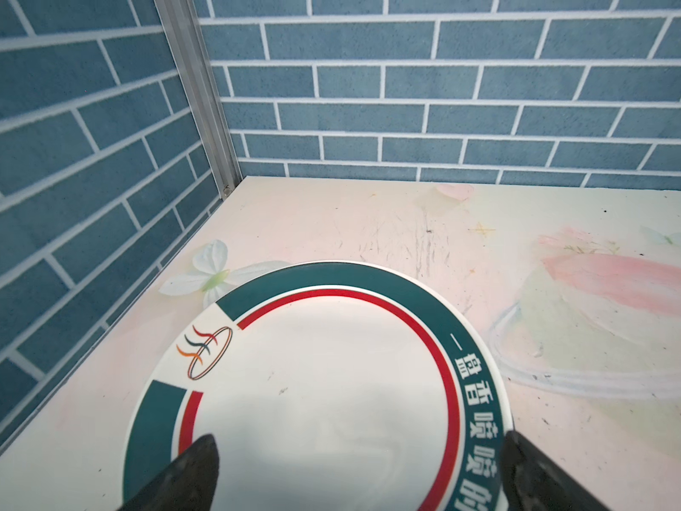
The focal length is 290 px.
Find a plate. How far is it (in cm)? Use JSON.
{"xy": [338, 378], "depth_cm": 16.5}
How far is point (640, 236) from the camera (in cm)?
31.0
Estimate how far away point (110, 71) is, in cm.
29.3
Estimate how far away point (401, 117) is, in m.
0.400
